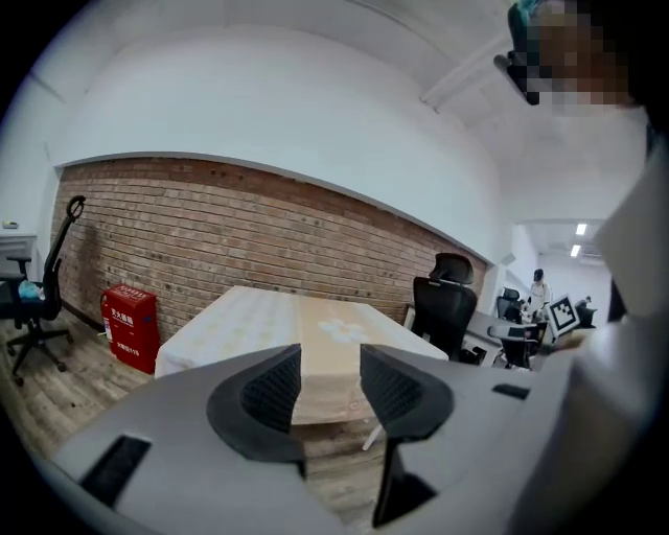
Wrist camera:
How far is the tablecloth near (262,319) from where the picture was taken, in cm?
about 48.8 cm
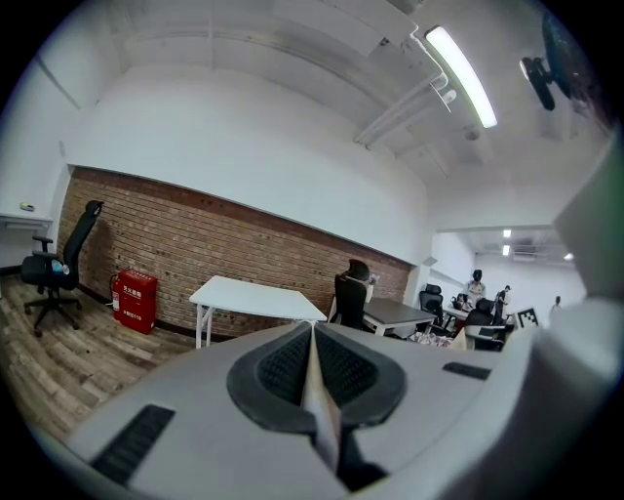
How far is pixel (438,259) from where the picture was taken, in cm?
about 238.3 cm
